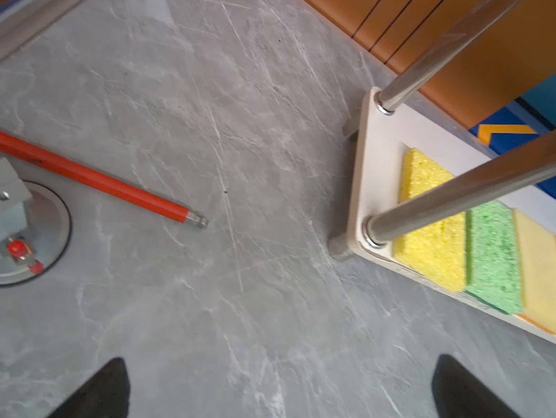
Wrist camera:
Q1. left/right distance from the fingertips to the green sponge at pixel [493, 255]
No need to be exact. Reply in plain English.
A1. Around 22 cm to the right.

Q2. For the next grasp on the yellow sponge at pixel [540, 267], shift left or shift right? Reply in plain English.
A2. That's right.

Q3. What distance is the yellow sponge at pixel [540, 267] from the camera at? No need to be exact. Reply in plain English.
A3. The depth is 36 cm.

